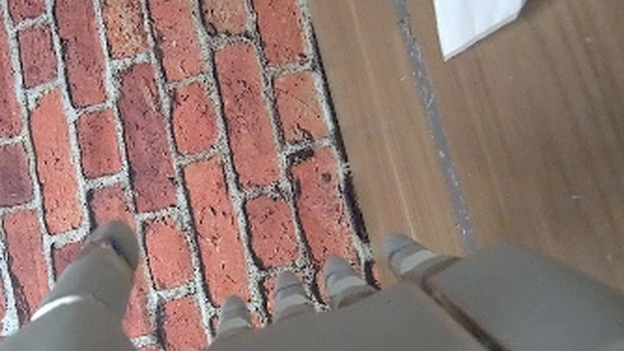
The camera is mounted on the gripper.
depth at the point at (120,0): 55.4 centimetres
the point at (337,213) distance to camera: 54.0 centimetres
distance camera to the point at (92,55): 54.1 centimetres
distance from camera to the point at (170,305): 50.2 centimetres
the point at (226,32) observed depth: 55.9 centimetres
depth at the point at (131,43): 54.6 centimetres
